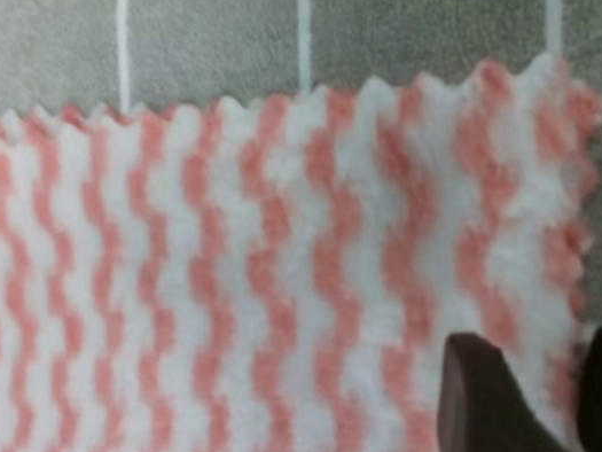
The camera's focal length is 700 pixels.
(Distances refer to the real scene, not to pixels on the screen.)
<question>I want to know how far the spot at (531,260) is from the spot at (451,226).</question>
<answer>0.6 in.</answer>
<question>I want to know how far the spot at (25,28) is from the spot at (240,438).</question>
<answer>4.6 in.</answer>
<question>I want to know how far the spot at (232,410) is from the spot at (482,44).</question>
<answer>3.6 in.</answer>
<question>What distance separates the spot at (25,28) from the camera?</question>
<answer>7.0 in.</answer>
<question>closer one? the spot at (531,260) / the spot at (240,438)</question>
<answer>The spot at (531,260).</answer>
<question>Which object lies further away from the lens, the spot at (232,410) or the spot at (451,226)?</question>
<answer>The spot at (232,410).</answer>
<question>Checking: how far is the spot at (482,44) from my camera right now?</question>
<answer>5.1 in.</answer>
